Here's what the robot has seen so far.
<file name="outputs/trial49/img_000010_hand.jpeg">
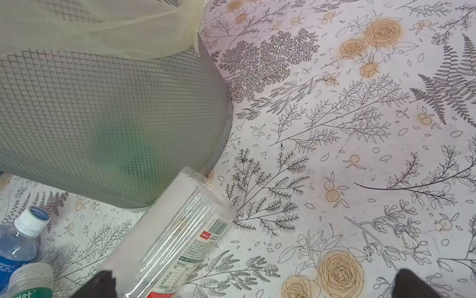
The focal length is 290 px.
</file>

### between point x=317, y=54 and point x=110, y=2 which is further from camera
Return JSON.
{"estimate": "point x=317, y=54"}

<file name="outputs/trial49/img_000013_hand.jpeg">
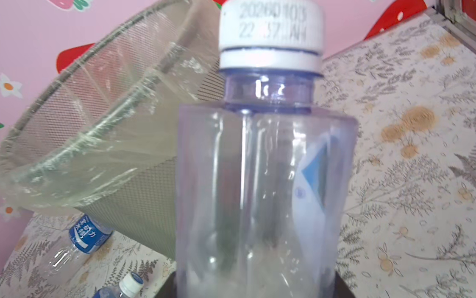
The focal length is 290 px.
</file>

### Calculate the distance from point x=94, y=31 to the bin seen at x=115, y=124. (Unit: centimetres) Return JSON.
{"estimate_cm": 47.8}

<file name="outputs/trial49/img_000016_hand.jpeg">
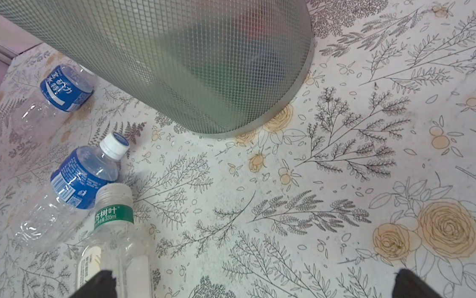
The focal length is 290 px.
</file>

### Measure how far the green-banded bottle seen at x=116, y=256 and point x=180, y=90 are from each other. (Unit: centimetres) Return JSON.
{"estimate_cm": 17.0}

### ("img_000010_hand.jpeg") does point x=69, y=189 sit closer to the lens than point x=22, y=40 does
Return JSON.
{"estimate": false}

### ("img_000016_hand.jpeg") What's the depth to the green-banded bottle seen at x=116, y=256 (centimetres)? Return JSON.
{"estimate_cm": 29.8}

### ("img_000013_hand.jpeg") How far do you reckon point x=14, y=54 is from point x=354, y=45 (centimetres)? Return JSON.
{"estimate_cm": 73.8}

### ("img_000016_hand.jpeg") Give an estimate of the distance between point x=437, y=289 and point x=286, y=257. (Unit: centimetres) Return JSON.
{"estimate_cm": 11.5}

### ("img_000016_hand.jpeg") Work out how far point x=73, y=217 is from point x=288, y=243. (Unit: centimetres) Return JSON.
{"estimate_cm": 27.7}

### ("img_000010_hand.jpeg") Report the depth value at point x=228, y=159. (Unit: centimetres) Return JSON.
{"estimate_cm": 34.7}

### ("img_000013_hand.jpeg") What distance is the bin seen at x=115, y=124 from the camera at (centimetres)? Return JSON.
{"estimate_cm": 21.8}

